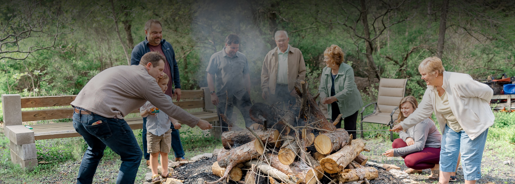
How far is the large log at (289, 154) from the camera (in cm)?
273.8
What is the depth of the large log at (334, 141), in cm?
282.2
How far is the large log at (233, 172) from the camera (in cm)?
291.0
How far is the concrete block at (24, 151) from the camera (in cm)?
357.0
